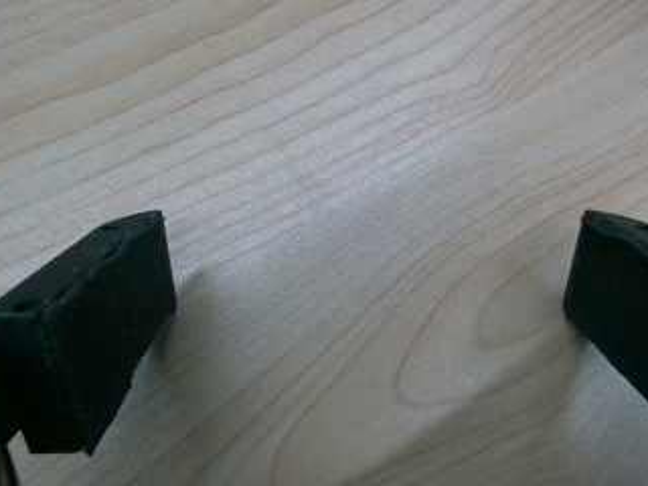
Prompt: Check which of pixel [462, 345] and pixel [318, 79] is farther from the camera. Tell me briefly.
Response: Between pixel [462, 345] and pixel [318, 79], the one lying at greater depth is pixel [318, 79].

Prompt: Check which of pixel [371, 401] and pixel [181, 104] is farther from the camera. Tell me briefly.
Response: Between pixel [371, 401] and pixel [181, 104], the one lying at greater depth is pixel [181, 104].

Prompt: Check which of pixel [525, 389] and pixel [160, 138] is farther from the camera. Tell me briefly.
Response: Between pixel [525, 389] and pixel [160, 138], the one lying at greater depth is pixel [160, 138].

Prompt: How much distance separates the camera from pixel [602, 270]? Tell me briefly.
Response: From where the picture was taken, pixel [602, 270] is about 7.7 centimetres away.

